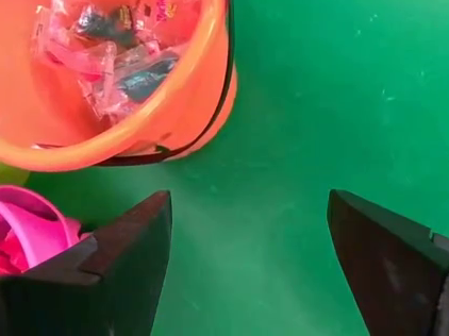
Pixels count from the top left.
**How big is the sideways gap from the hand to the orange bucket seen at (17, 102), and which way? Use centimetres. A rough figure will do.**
About 14cm to the left.

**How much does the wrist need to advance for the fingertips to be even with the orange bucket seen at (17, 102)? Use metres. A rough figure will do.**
Approx. 0.12m.

